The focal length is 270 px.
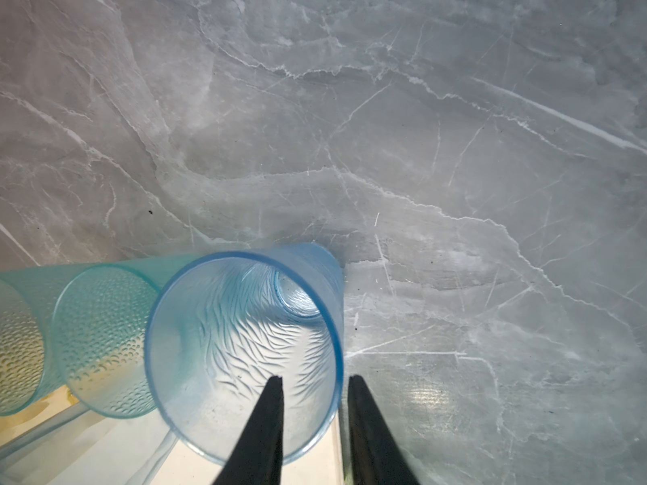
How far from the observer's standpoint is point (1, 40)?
270 millimetres

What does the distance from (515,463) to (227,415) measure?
25.0 cm

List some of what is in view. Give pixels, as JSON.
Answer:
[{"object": "tall blue glass", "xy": [243, 357]}]

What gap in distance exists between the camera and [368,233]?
236 mm

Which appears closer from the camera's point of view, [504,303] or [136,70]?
[504,303]

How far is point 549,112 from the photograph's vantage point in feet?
0.69

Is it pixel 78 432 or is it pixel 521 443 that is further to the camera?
pixel 521 443

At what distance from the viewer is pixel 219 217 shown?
0.25 metres

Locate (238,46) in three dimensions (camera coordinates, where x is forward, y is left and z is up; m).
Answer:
(0.238, 0.076, 0.165)

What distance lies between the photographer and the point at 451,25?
0.21 metres

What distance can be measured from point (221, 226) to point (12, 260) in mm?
244

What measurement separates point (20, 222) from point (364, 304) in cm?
36.7

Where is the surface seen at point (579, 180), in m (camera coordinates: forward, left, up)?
(0.211, -0.197, 0.045)

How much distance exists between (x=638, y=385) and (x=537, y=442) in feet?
0.28

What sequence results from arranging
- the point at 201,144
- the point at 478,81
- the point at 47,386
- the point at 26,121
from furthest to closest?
the point at 26,121, the point at 201,144, the point at 478,81, the point at 47,386

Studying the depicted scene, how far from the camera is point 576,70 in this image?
0.673 feet

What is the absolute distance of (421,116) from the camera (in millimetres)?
222

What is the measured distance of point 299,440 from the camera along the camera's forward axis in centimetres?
11.0
